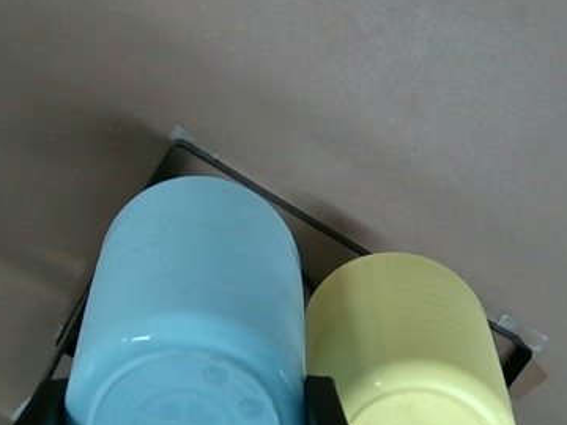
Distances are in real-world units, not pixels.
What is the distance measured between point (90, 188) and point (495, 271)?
223mm

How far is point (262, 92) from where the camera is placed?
30.5cm

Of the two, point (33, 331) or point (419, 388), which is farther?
point (33, 331)

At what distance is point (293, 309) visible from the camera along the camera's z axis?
165 millimetres

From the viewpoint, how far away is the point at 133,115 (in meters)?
0.301

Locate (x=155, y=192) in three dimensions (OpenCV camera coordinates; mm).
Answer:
(-43, -7, 203)

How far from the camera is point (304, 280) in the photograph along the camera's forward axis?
0.337m

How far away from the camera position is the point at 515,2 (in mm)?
307

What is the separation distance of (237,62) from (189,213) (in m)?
0.137

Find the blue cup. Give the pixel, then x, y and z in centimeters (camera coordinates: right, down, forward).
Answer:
(186, 376), at (-2.1, 3.6, 13.5)

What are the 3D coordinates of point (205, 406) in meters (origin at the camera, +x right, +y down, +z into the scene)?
(-0.018, 0.043, 0.137)

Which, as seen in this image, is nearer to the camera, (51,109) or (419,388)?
(419,388)

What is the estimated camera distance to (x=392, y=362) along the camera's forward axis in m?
0.192

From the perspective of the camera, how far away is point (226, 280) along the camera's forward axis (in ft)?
0.502

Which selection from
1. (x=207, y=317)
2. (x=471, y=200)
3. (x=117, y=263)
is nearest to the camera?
(x=207, y=317)

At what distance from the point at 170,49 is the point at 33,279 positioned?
0.471 feet

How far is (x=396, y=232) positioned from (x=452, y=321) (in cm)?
11.9

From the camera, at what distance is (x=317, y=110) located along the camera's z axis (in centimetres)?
31.2
